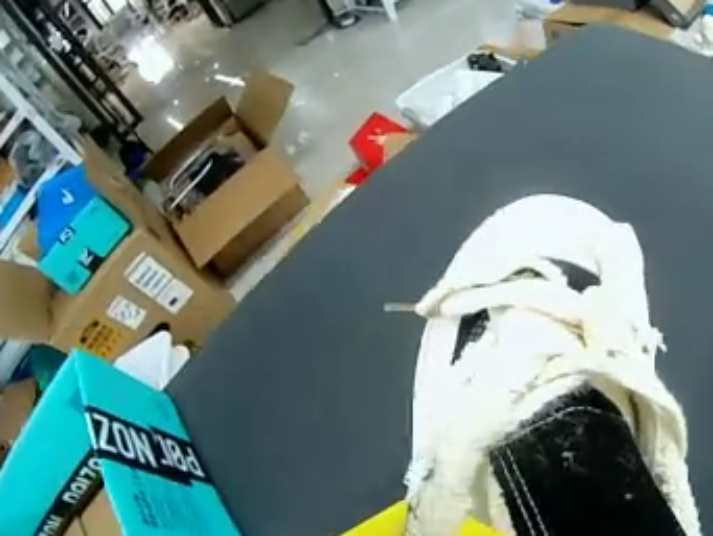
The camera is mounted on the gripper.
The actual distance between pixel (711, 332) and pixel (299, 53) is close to 3.1 metres.
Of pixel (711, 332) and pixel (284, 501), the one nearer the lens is pixel (711, 332).
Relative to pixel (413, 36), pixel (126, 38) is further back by 1.4 metres.
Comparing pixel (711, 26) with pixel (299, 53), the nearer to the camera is pixel (711, 26).
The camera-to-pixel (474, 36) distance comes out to 2.1 metres.
